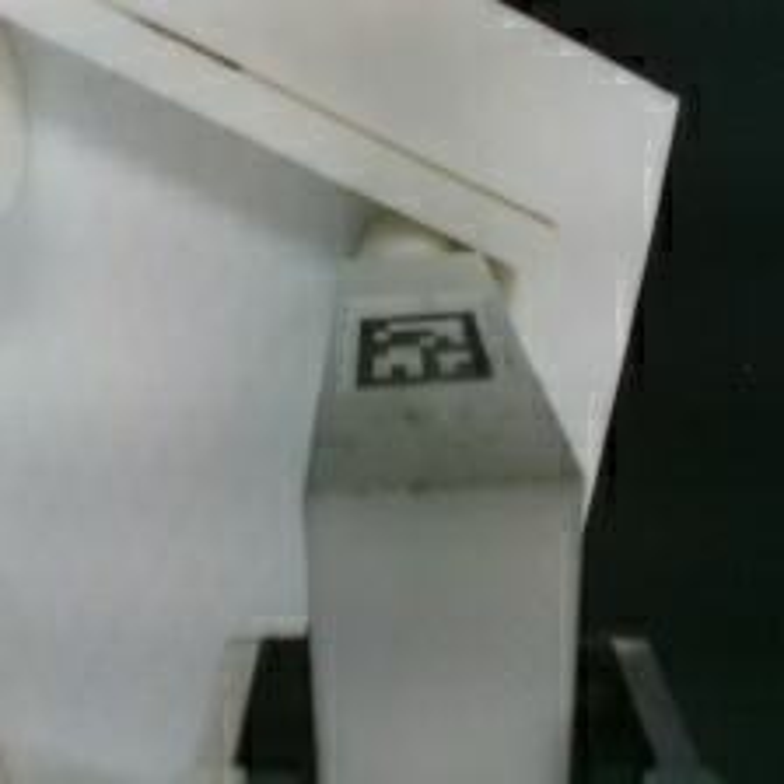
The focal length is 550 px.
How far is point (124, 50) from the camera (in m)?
0.12
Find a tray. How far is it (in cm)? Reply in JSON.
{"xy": [211, 386], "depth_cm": 15.7}
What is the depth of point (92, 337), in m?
0.15
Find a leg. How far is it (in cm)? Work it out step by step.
Position in the image: (435, 491)
Opposite edges: (306, 511), (579, 511)
Size in the image = 579 - 306 = 273 px
Actual size ≈ 3.0 cm
Depth = focal length * actual size / size in the image = 550 * 3.0 / 273 = 6.0 cm
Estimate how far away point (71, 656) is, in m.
0.17
